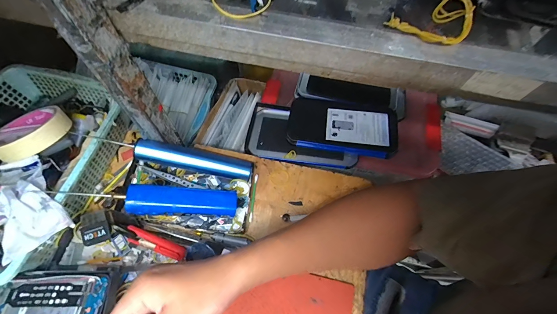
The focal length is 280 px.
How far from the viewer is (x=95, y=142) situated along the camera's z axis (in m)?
0.362

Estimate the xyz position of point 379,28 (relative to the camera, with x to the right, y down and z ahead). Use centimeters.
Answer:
(8.4, -10.6, 22.9)

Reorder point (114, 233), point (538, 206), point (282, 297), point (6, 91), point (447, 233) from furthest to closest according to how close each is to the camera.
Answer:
point (6, 91) > point (114, 233) > point (282, 297) > point (447, 233) > point (538, 206)

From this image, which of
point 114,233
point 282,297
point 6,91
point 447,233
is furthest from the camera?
point 6,91

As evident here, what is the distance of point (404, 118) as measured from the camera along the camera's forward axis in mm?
481

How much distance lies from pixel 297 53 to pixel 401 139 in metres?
0.314

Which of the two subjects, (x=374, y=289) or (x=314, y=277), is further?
(x=374, y=289)

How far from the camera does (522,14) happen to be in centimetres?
20.8

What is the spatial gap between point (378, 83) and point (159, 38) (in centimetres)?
20.5

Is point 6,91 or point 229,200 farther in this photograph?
point 6,91

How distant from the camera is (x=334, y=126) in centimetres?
45.4

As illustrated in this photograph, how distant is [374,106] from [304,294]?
31.2 centimetres

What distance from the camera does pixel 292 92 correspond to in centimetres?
50.0

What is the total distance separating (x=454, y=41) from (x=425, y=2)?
2.26 inches

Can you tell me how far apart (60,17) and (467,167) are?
2.013 ft

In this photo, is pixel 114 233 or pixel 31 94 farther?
pixel 31 94

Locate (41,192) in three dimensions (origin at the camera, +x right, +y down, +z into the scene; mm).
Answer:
(-270, 41, 321)

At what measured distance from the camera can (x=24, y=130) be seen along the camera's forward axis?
39.0cm

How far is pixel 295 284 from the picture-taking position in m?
0.344

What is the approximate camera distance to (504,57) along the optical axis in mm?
210

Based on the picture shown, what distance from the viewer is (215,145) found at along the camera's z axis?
542 millimetres

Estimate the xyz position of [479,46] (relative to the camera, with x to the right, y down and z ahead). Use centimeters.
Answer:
(16.1, -8.8, 22.0)

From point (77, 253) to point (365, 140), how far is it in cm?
43.6
